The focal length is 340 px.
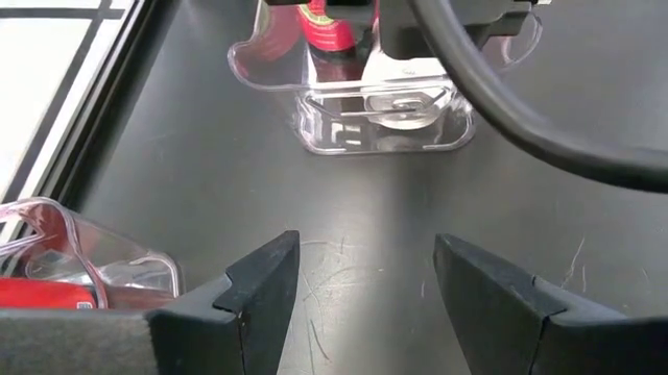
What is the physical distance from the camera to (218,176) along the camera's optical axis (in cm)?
29.7

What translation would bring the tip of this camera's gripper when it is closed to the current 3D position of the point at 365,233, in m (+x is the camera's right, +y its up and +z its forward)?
(0.012, -0.014, 0.146)

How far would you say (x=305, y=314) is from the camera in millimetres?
244

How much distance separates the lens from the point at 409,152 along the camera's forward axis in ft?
0.90

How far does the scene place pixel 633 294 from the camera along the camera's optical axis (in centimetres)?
21.1

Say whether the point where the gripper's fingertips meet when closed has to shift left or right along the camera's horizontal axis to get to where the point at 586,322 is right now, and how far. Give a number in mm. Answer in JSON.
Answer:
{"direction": "right", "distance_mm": 31}

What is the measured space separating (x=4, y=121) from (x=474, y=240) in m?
0.49

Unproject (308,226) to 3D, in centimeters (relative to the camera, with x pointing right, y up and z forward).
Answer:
(-2.3, -2.9, 26.6)

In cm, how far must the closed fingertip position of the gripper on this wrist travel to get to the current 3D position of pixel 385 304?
14.3

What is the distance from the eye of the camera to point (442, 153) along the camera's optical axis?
0.878 ft

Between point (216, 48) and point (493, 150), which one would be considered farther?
point (216, 48)

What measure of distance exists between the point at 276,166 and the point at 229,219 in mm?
59

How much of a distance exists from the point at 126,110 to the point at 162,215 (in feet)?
0.42

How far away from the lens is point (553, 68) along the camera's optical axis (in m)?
0.28

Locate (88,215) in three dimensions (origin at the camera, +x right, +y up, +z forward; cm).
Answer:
(-22.9, -2.3, 30.7)

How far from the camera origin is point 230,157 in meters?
0.30

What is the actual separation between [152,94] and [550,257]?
0.38m

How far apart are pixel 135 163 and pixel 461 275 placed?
325 mm

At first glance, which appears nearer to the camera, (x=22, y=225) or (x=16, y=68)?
(x=22, y=225)

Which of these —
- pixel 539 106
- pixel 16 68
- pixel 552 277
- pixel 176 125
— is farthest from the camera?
pixel 16 68

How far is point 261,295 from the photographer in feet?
0.23

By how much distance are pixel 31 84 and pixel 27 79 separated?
0.01m

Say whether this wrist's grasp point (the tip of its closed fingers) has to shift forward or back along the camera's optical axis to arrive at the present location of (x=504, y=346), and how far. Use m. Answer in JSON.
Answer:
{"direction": "back", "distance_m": 0.041}

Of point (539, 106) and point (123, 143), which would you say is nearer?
point (539, 106)

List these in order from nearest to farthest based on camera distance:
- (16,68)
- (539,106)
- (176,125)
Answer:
(539,106) < (176,125) < (16,68)

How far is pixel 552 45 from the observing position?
0.927 ft

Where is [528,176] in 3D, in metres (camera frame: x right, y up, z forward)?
(0.142, 0.010, 0.249)
